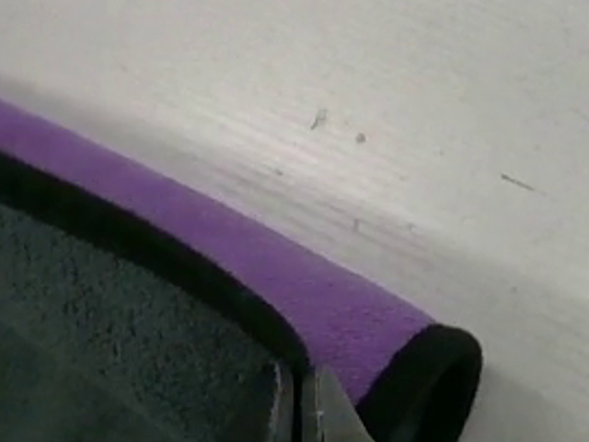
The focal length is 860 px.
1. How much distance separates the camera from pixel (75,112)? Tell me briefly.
Pixel (75,112) has a depth from the camera of 11.8 inches.
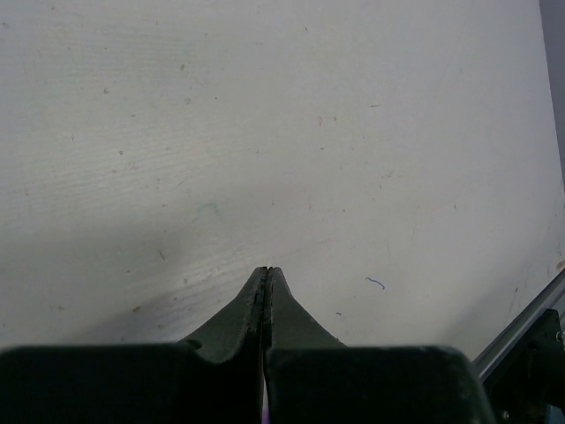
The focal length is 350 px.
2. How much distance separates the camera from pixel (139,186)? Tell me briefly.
Pixel (139,186) has a depth from the camera of 7.0 inches.
